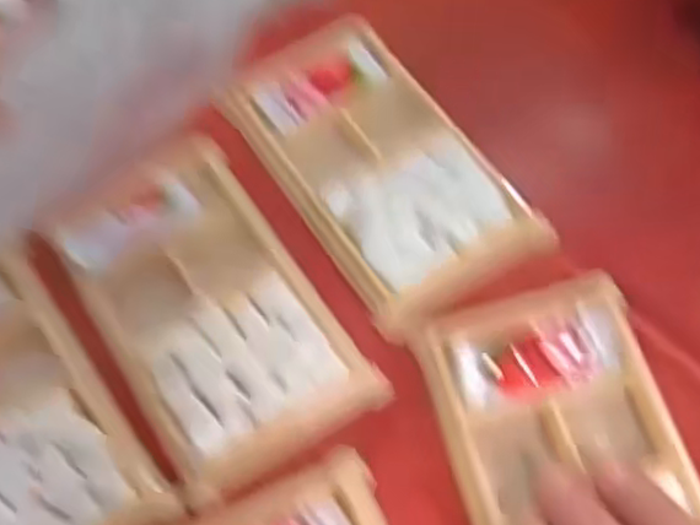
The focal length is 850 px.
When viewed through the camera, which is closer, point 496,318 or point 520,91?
point 496,318

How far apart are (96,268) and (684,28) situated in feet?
0.904

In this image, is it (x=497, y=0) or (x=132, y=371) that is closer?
(x=132, y=371)

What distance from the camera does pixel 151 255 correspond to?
0.337 m

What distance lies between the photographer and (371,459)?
0.303m

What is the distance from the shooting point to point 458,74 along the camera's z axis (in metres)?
0.405

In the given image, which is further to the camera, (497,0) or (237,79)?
(497,0)

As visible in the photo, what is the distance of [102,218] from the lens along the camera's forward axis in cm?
34.1

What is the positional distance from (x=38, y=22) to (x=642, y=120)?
0.943 ft

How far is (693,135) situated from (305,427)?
210 mm

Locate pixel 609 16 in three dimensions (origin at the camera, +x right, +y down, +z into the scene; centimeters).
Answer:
(12.2, -11.5, 39.4)

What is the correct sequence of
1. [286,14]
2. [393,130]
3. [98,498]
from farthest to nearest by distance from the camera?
[286,14], [393,130], [98,498]

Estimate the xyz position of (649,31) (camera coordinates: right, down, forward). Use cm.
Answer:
(13.7, -10.6, 38.6)

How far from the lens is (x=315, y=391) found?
30.6cm

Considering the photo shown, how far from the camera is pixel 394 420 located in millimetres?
308

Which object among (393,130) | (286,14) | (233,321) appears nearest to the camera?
(233,321)

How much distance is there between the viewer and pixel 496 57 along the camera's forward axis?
405mm

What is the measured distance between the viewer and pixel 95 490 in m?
0.293

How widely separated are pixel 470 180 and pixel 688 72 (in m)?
0.119

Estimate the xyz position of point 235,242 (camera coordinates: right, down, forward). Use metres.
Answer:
(-0.046, -0.008, 0.342)

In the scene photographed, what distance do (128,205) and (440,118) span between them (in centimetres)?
13.4

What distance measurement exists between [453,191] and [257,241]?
0.268 feet

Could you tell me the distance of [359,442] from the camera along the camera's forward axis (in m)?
0.305
